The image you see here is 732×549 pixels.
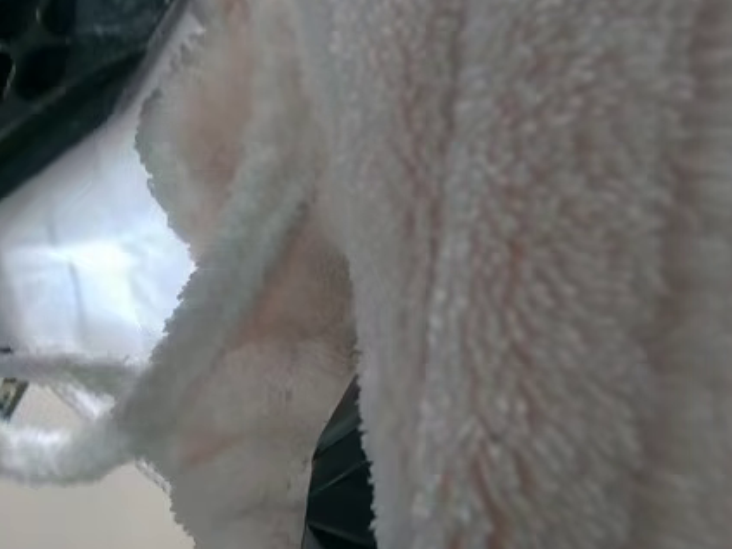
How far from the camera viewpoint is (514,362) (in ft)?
0.24

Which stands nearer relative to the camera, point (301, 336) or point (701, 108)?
point (701, 108)

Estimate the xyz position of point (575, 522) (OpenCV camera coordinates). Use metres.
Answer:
(0.022, 0.026, 0.073)

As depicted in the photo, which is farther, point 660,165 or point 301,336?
point 301,336

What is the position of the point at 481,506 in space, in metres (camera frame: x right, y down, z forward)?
(0.012, 0.025, 0.074)

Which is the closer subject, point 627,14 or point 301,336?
point 627,14

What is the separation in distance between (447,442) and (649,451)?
0.85 inches

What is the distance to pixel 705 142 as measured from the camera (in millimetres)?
68

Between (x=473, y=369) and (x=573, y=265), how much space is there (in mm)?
16

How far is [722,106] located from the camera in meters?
0.07

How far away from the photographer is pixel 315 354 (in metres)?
0.10

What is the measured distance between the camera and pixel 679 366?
72 mm

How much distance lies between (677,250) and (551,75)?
0.91 inches

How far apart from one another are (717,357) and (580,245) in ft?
0.06

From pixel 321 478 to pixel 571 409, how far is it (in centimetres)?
2.8

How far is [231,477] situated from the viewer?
101mm

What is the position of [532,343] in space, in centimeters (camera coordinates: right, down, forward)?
(1.8, 0.7, 7.4)

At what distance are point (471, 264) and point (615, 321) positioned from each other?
0.054 ft

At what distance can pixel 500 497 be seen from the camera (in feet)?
0.24

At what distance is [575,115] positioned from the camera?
70mm

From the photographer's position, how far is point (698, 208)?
69mm
